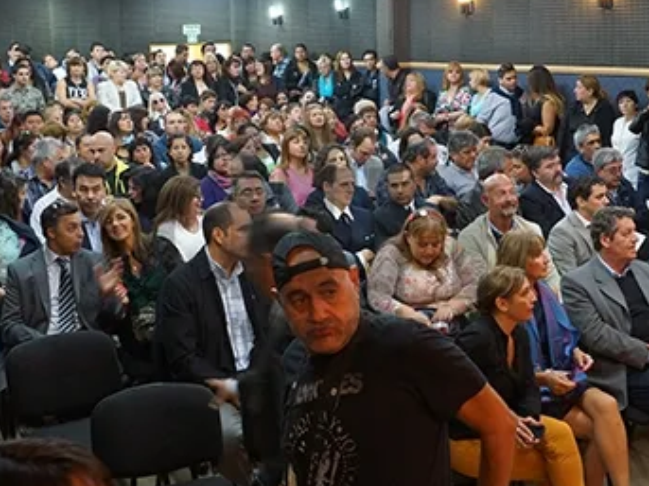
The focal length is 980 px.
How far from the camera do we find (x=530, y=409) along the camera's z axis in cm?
364

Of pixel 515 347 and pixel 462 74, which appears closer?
pixel 515 347

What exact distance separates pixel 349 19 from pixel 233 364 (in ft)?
37.3

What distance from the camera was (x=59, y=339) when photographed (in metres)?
3.83

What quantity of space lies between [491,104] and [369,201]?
4281 millimetres

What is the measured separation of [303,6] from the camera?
1607 cm

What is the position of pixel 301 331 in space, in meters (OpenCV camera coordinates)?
(-0.05, 0.18, 2.03)

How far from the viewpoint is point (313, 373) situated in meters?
2.07

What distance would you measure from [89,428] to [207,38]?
15857 millimetres

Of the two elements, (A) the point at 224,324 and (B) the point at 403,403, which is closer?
(B) the point at 403,403

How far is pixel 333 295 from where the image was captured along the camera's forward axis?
200 cm

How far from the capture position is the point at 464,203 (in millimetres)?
5902

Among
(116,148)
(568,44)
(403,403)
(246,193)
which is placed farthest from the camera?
(568,44)

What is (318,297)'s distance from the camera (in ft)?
6.57

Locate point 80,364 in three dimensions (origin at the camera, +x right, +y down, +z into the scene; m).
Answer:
(-0.95, 0.47, 3.84)

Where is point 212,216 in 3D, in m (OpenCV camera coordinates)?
(-0.47, -0.11, 4.12)

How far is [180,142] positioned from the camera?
267 inches

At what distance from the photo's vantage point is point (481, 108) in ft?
33.7

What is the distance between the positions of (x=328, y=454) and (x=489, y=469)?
373mm

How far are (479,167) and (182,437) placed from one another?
133 inches

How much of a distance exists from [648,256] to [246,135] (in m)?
3.51

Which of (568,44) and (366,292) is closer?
(366,292)

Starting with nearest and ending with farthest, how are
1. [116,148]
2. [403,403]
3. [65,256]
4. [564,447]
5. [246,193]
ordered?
[403,403] → [564,447] → [65,256] → [246,193] → [116,148]
